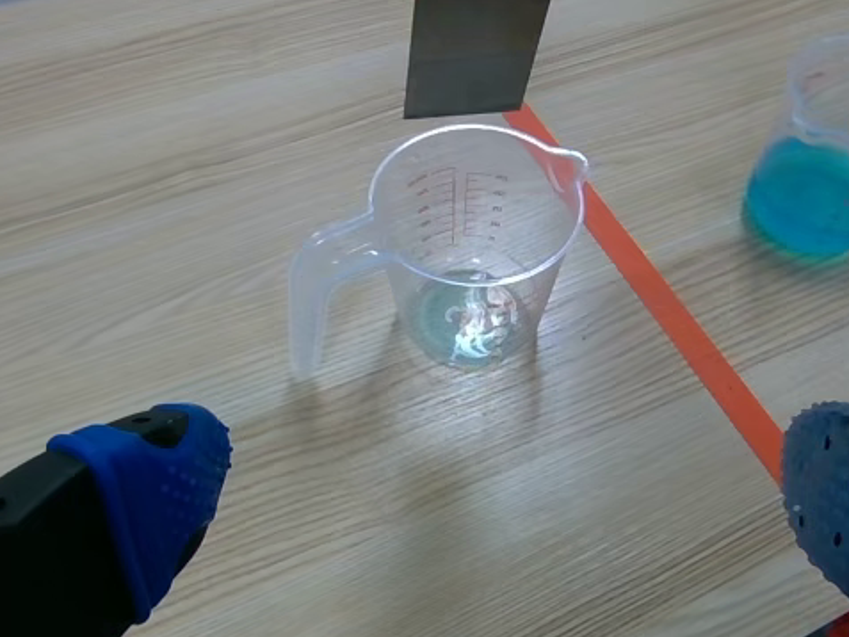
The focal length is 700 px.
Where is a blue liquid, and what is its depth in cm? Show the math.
Pixel: (819, 200)
Opposite edges: (790, 249), (840, 150)
Span in pixels = sqrt((840 - 790)^2 + (249 - 150)^2) = 111 px
Real span: about 6.0 cm
Distance from the camera = focal length * real span / span in pixels = 700 * 6.0 / 111 = 37.8 cm
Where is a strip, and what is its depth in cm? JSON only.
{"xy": [652, 289], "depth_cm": 39.8}
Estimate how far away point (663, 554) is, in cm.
32.9
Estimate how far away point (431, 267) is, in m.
0.399
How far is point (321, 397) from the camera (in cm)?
36.4
